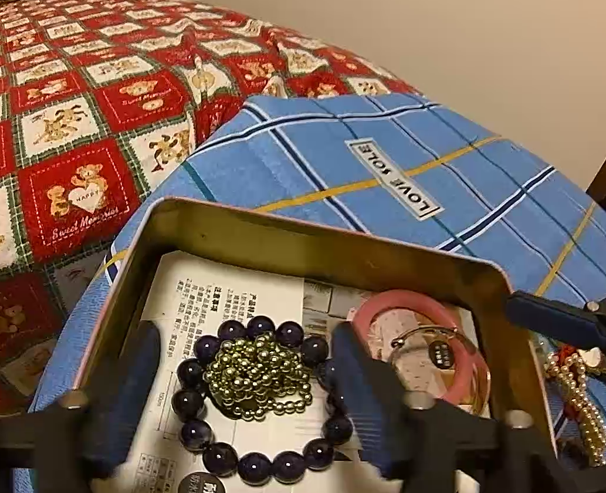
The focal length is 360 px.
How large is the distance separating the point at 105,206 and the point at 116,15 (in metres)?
0.682

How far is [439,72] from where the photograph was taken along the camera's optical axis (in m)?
1.234

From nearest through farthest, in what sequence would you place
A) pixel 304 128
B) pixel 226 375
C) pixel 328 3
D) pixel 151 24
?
pixel 226 375 → pixel 304 128 → pixel 151 24 → pixel 328 3

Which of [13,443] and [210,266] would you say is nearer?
[13,443]

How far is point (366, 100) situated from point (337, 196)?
18.0cm

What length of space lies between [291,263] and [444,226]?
0.492 feet

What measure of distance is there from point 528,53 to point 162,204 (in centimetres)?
135.4

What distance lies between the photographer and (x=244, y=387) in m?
0.137

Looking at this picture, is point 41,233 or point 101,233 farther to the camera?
point 101,233

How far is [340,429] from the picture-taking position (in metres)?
0.142

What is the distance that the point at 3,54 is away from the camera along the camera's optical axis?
16.64 inches

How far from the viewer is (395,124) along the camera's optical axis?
0.368 metres

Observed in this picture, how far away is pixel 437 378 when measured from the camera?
184 mm

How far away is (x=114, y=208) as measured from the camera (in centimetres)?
24.7

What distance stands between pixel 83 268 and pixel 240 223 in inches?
6.28

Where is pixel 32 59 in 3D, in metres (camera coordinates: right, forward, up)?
(-0.426, 0.403, 0.308)

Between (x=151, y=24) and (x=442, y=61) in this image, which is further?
(x=442, y=61)

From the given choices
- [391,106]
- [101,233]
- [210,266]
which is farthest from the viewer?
[391,106]

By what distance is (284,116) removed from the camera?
30.0 centimetres

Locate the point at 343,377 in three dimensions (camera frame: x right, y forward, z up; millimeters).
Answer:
(13, 103, -39)

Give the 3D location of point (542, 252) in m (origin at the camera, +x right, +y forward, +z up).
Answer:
(0.231, 0.290, -0.008)

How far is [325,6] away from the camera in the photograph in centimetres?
139.6

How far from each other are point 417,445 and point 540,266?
28.5cm
